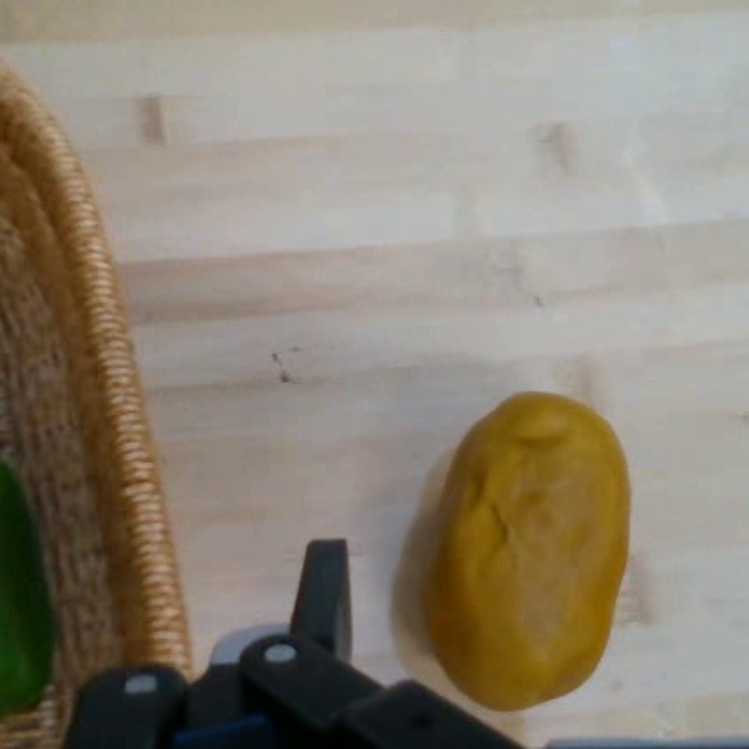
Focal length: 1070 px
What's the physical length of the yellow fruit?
Around 9.2 centimetres long.

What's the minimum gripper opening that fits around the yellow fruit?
I'd say 5.1 centimetres.

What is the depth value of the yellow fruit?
The depth is 29.4 centimetres.

